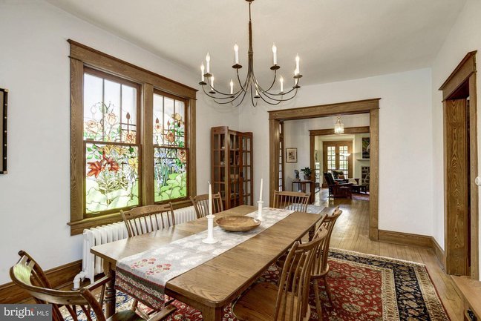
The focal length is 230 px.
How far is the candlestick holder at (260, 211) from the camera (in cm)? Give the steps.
Edge pixels: (260, 200), (259, 221)
True size ≈ 22.4 cm
Size in the image = √((260 - 259)² + (221 - 200)²) = 21 px
Distance = focal length × true size / size in the image = 230 × 22.4 / 21 = 245.3 cm
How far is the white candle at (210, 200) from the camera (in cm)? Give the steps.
Edge pixels: (209, 181), (210, 215)
True size ≈ 26.5 cm
Size in the image = √((210 - 209)² + (215 - 181)²) = 34 px
Distance = focal length × true size / size in the image = 230 × 26.5 / 34 = 179.3 cm
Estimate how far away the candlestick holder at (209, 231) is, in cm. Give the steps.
Edge pixels: (213, 214), (208, 244)
True size ≈ 22.5 cm
Size in the image = √((213 - 208)² + (244 - 214)²) = 30 px
Distance = focal length × true size / size in the image = 230 × 22.5 / 30 = 172.5 cm
